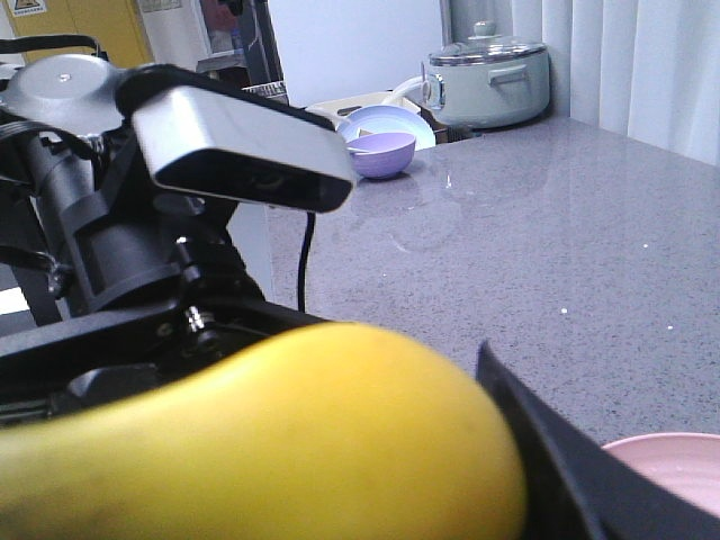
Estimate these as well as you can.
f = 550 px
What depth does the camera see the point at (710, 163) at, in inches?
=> 31.1
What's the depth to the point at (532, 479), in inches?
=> 2.9
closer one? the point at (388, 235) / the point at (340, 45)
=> point at (388, 235)
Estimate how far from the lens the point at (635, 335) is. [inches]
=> 18.8
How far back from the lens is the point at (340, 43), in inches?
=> 56.5
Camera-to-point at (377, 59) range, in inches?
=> 57.6
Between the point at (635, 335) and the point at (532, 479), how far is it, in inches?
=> 18.1
